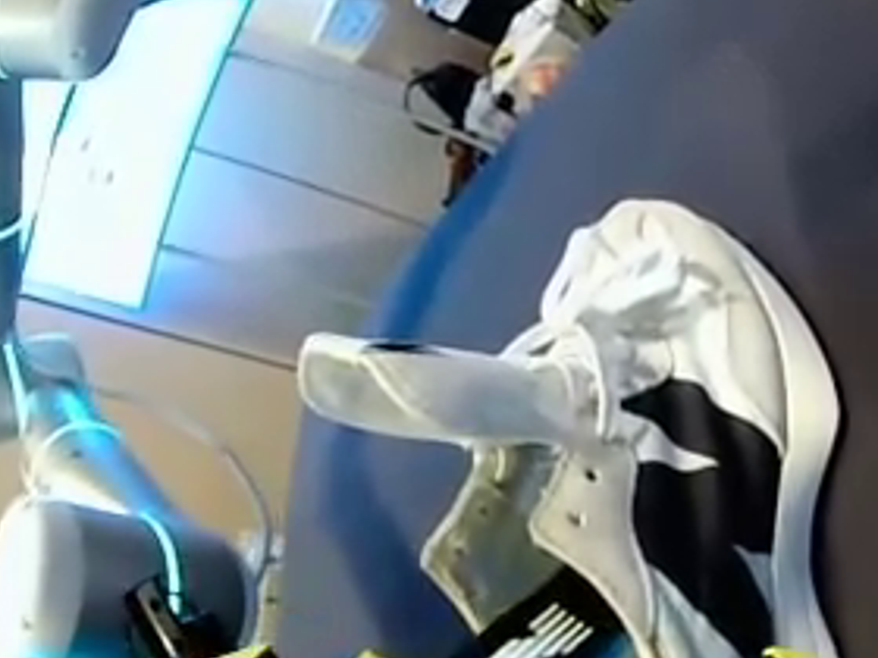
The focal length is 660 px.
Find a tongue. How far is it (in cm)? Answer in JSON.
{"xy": [418, 393], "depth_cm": 17.0}
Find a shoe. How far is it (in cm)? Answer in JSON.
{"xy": [647, 433], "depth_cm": 20.1}
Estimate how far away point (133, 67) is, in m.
1.562
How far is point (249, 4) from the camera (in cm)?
169.0
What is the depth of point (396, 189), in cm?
271.9
